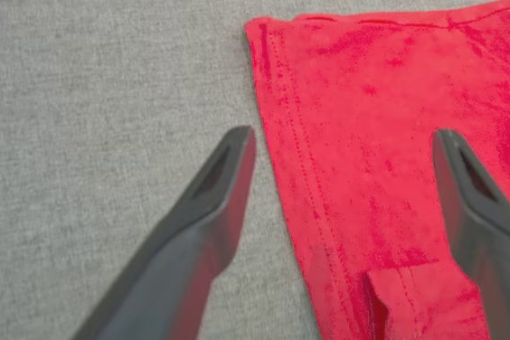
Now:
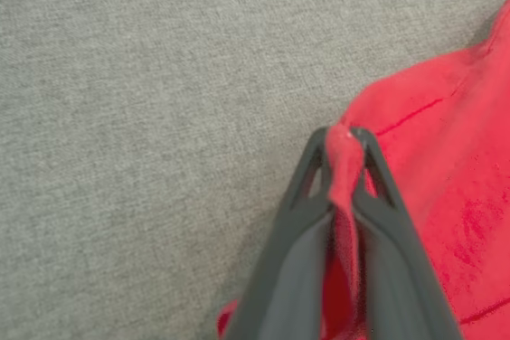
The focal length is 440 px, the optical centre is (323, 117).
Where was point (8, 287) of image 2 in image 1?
[126, 98]
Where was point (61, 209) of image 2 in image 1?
[163, 58]
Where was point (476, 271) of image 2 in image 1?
hidden
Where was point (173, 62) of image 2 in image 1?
out of view
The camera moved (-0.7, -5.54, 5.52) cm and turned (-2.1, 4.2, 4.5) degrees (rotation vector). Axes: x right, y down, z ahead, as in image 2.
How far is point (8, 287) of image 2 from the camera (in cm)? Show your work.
In image 1: (126, 98)
Lens distortion: too large to triangulate
Depth by eye ~ 12.1 cm
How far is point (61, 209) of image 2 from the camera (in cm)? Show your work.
In image 1: (163, 58)
Lens distortion: small
Without the rotation = (163, 58) rotated by (2.1, -4.2, -4.5) degrees = (119, 54)
Shift in y = 54 - 209 = -155 px
Pixels from centre = 54 - 117 = -63 px
Depth = (focal length * move down - pixels from centre * move ahead) / shift = (440 * (-5.54) - (-63) * 5.52) / (-155) = (-2437.6 - (-347.76)) / (-155) = -2089.84 / (-155) = 13.5 cm
